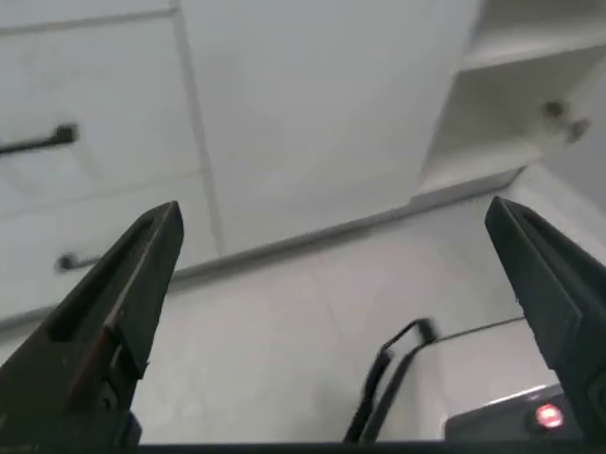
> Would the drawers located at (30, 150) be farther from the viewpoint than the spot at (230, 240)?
No.
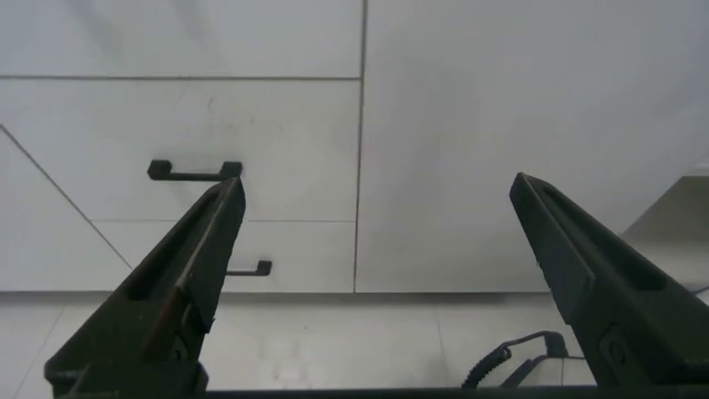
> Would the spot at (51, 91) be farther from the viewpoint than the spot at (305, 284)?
No.
